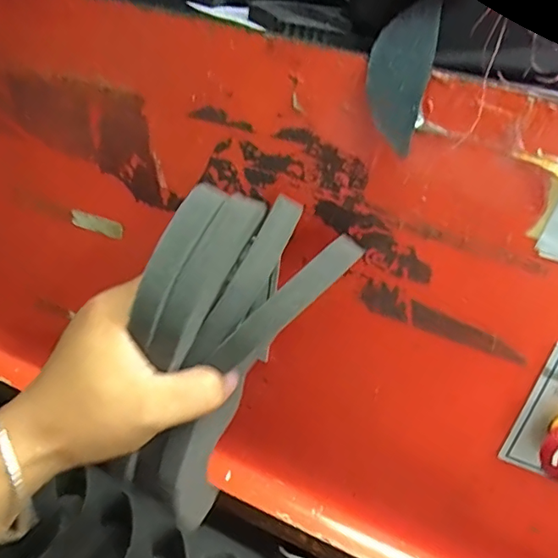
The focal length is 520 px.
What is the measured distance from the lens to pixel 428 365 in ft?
1.004

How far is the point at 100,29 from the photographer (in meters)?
0.286

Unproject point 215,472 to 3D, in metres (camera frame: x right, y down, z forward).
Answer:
(-0.051, 0.154, 0.419)

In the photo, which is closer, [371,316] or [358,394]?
[371,316]

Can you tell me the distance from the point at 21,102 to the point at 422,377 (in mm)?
309

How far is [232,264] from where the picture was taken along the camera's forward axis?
0.257 m

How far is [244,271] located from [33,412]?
12.2 centimetres

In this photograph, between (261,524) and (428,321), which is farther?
(261,524)

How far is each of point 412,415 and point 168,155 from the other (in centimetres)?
22.1

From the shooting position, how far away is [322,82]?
248mm

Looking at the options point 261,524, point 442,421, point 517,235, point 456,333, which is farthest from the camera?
point 261,524

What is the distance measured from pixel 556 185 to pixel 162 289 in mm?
181

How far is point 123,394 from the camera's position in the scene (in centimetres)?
25.0

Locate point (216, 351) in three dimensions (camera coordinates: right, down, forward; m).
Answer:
(-0.031, 0.037, 0.265)

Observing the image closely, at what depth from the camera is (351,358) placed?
0.331m

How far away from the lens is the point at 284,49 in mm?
249

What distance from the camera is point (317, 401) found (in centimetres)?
37.0

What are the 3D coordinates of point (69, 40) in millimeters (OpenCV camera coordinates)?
(-118, -134, 298)

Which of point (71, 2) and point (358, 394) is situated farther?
point (358, 394)

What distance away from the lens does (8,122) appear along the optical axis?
0.361 m

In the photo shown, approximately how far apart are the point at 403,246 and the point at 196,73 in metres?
0.141

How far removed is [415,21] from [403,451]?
0.872 ft

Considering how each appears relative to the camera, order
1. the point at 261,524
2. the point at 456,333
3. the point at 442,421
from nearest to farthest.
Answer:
the point at 456,333 → the point at 442,421 → the point at 261,524
